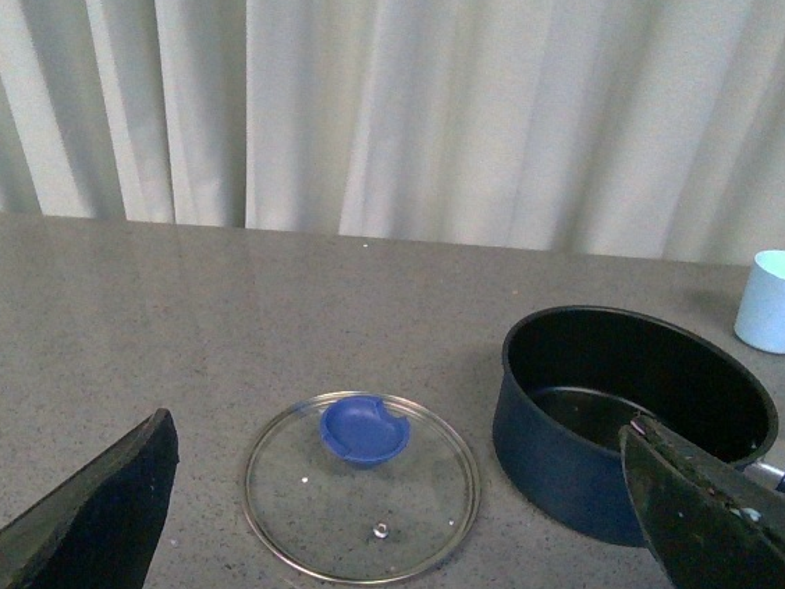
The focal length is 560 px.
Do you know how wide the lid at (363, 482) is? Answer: 6.6 inches, roughly.
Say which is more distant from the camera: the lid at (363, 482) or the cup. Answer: The cup, I'd say.
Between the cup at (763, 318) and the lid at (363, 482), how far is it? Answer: roughly 17.0 inches
